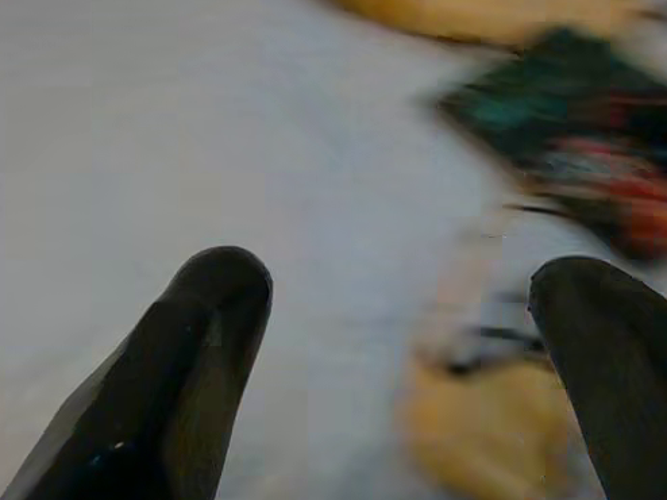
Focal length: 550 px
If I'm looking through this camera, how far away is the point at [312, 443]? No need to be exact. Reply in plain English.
Seen from the camera, the point at [312, 443] lies at a depth of 0.26m.
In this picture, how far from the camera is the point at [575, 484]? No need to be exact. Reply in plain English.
From the lens, the point at [575, 484] is about 0.25m away.
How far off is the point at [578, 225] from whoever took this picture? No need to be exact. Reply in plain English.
The point at [578, 225] is at a depth of 0.29m.
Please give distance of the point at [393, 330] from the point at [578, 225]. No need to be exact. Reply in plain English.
The distance of the point at [393, 330] from the point at [578, 225] is about 0.12m.
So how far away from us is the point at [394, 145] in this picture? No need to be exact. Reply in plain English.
From where the picture was taken, the point at [394, 145] is about 0.37m away.
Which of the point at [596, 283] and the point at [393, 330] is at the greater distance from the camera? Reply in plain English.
Checking the point at [596, 283] against the point at [393, 330], the farther from the camera turns out to be the point at [393, 330].
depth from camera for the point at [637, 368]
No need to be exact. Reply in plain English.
The distance from the camera to the point at [637, 368] is 0.07m.
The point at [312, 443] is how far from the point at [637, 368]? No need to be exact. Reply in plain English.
Straight-line distance, the point at [637, 368] to the point at [312, 443]: 0.21m.
